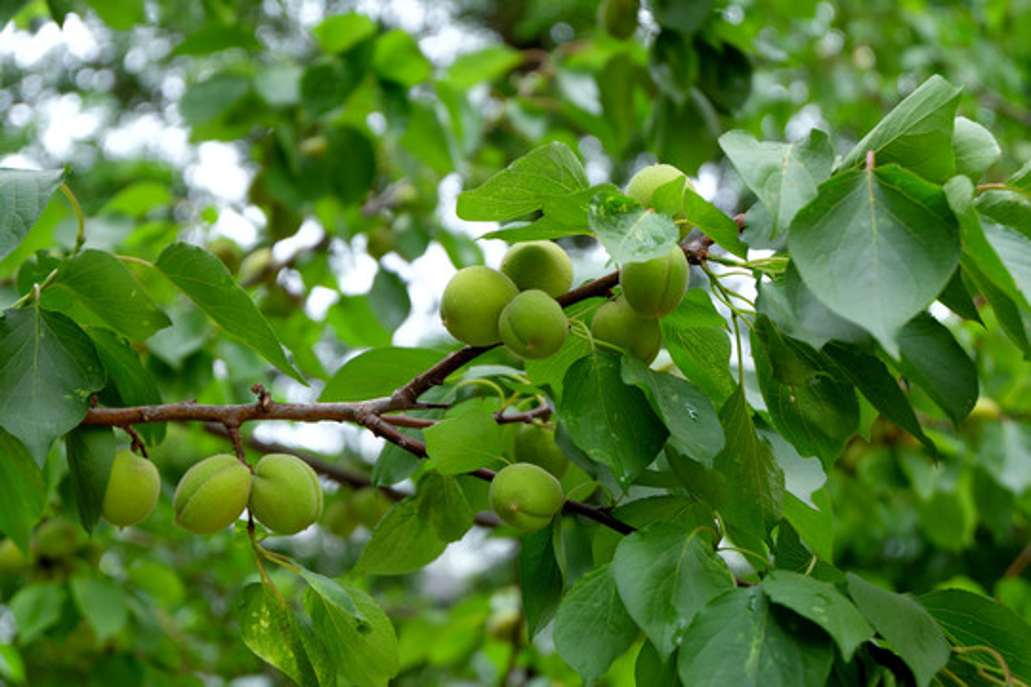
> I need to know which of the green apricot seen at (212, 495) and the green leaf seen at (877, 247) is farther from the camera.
The green apricot is further.
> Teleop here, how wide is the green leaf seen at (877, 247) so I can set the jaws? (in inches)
Close to 3 inches.
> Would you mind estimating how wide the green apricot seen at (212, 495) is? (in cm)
Close to 3 centimeters.
